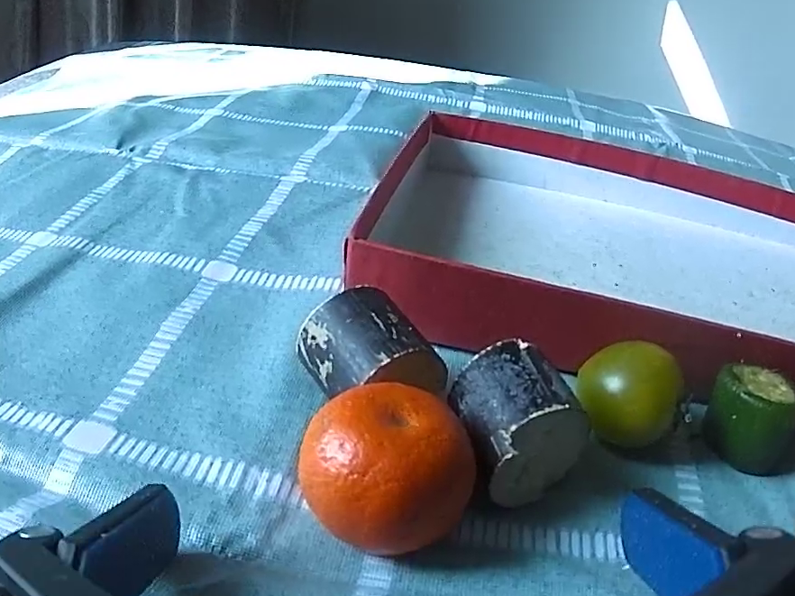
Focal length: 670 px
Q: In the camera image, which one lacks the other on its left side: the orange @ <387, 460> or the green tomato @ <627, 387>?
A: the orange
Q: Turn the picture upside down. Is the orange @ <387, 460> now to the right or left of the green tomato @ <627, 387>?
A: right
